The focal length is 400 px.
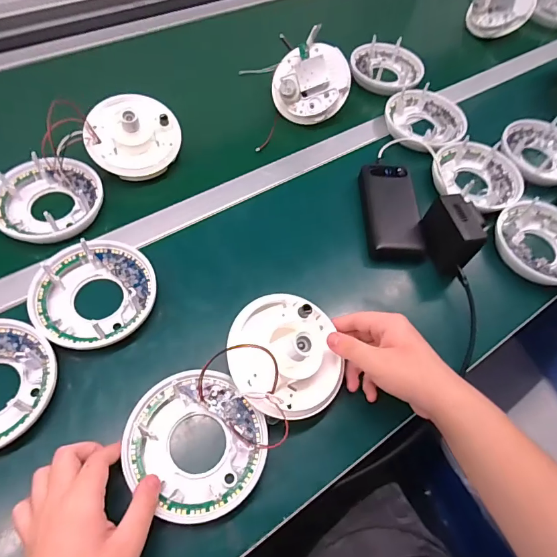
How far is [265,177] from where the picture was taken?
1.907 ft

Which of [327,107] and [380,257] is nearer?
[380,257]

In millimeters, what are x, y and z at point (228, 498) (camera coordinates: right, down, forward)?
(-45, 199, 366)

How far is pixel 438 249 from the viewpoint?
1.732 feet

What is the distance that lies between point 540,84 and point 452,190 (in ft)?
1.291

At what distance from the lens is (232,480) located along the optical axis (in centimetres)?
38.1

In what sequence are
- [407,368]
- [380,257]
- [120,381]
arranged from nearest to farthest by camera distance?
1. [407,368]
2. [120,381]
3. [380,257]

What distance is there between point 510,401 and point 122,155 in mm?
972

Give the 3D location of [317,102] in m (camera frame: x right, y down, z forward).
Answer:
(0.060, -0.272, 0.627)

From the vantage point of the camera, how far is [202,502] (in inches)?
14.38

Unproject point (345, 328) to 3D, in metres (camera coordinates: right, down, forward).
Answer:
(0.073, 0.054, 0.438)

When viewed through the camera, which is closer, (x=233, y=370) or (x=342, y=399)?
(x=233, y=370)

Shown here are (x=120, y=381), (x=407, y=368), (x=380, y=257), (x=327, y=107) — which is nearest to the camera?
(x=407, y=368)

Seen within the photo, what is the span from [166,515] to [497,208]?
56.3cm

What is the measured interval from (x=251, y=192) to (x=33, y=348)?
1.061ft

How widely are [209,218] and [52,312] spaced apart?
216mm

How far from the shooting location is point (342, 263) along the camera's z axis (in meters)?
0.530

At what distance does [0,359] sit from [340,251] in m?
0.407

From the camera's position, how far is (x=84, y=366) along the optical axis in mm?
423

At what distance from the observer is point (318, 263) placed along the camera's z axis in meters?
0.530

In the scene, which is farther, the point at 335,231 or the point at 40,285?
the point at 335,231

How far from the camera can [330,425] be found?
416mm

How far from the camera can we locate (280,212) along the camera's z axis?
56.1cm
